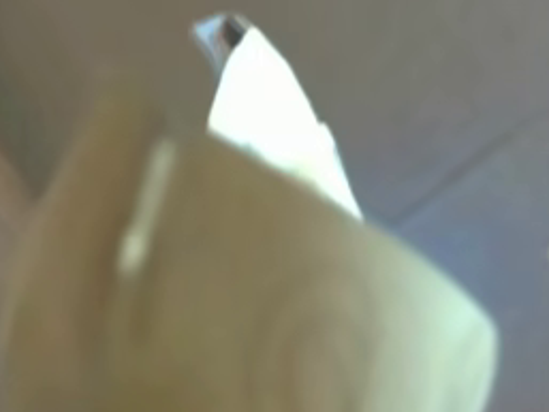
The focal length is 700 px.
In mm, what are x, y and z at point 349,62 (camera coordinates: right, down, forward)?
(31, -61, 297)

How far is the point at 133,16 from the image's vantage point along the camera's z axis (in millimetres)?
360

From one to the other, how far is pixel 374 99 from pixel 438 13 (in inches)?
1.73

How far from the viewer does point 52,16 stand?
39.7 centimetres

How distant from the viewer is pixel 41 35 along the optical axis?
1.335ft

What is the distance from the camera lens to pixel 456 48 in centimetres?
27.0

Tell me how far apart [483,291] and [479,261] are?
1.3 cm

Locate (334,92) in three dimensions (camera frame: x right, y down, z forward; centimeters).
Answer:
(2.5, -4.9, 30.5)

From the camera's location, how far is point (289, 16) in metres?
0.31

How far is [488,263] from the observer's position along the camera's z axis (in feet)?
0.95

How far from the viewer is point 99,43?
381 mm

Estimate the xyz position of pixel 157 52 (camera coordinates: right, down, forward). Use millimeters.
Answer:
(-62, -80, 359)

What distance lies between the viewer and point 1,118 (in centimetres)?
42.5

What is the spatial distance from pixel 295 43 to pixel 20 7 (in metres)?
0.20

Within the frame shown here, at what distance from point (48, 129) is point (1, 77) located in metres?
0.05

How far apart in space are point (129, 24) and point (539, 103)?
211mm

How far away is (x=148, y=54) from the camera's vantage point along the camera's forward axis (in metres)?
0.36
